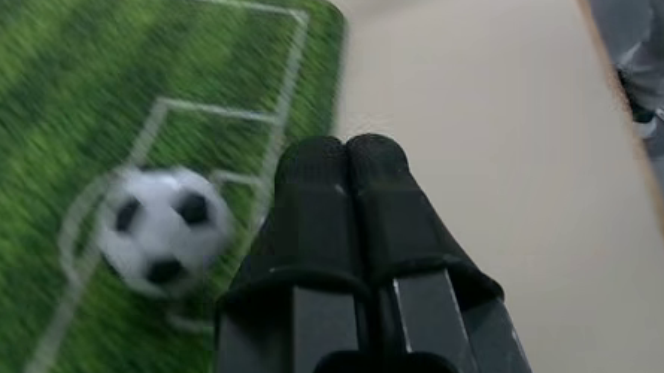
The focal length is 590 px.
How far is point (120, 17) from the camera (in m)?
0.180
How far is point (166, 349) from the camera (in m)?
0.104
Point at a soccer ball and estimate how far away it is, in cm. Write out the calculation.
Position in the image: (164, 227)
Edge pixels: (121, 280), (200, 175)
Span in pixels = sqrt((200 - 121)**2 + (280 - 175)**2) = 131 px
True span ~ 2.5 cm
Depth = focal length * true span / span in pixels = 590 * 2.5 / 131 = 11.3 cm
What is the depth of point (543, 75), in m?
0.175
